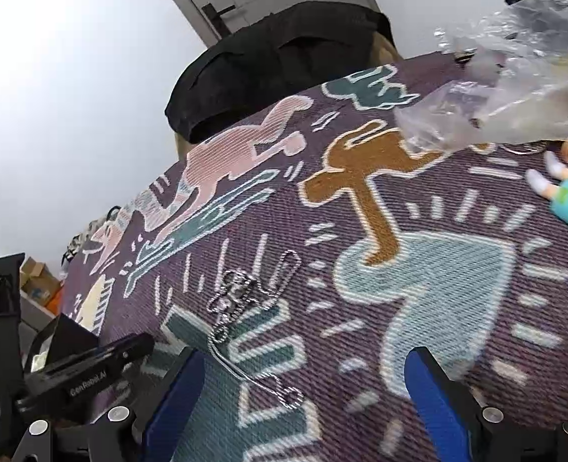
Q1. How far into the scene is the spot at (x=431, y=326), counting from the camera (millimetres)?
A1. 139

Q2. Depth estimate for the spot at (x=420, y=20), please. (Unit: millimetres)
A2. 996

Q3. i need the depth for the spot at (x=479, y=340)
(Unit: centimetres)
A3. 11.9

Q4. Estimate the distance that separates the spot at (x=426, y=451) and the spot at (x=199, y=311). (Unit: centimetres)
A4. 19.8

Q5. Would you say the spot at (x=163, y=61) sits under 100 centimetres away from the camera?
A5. no

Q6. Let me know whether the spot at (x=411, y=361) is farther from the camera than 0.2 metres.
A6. no

